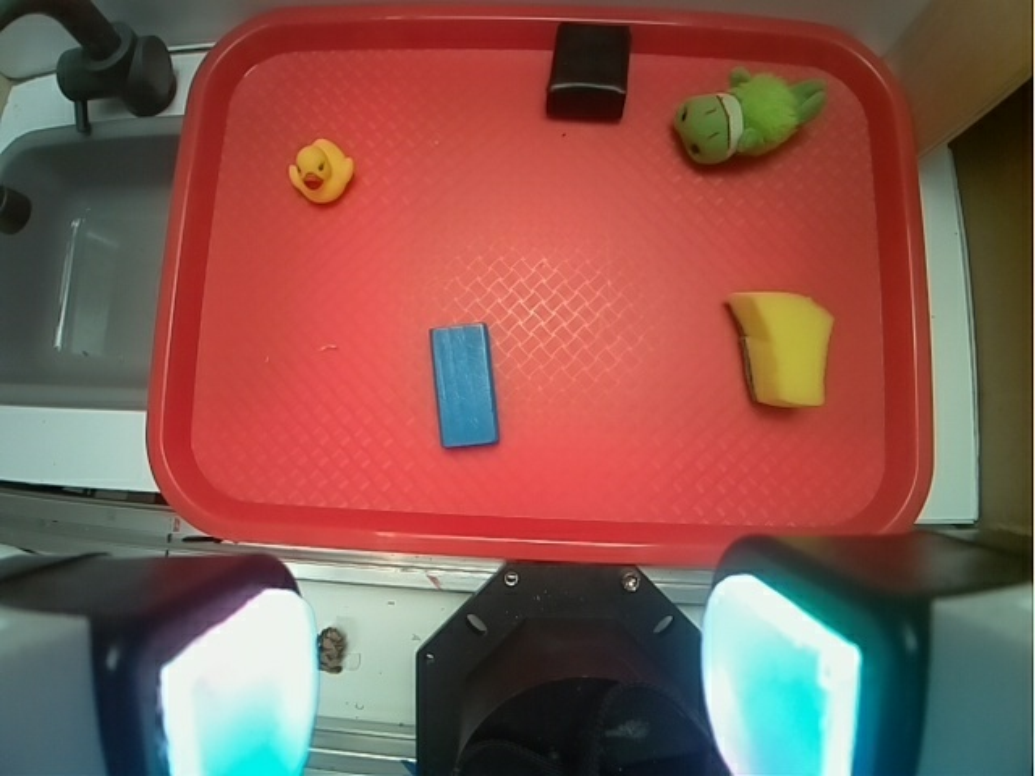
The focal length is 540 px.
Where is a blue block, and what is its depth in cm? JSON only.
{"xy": [461, 356], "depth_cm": 27.2}
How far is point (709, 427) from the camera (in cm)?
27.9
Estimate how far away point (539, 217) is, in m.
0.292
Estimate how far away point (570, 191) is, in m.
0.293
